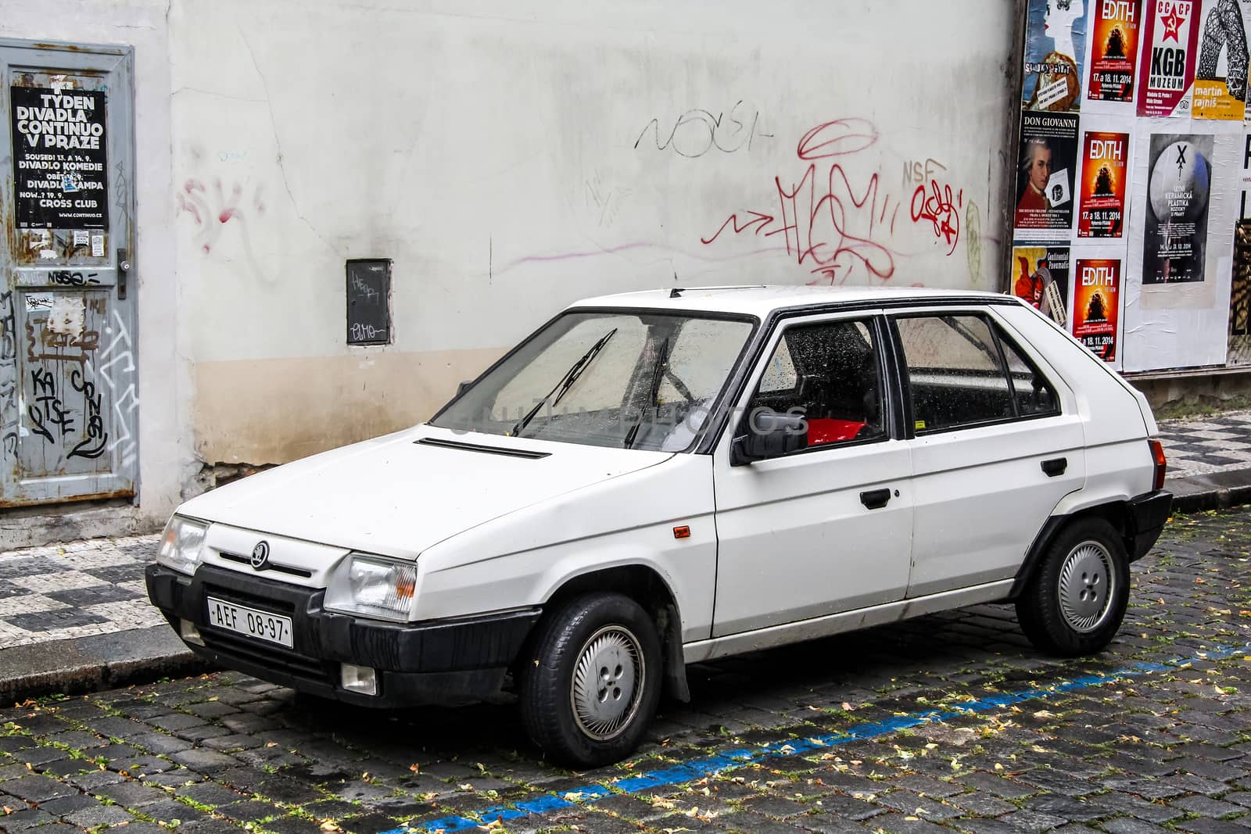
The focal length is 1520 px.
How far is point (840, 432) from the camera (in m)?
6.055
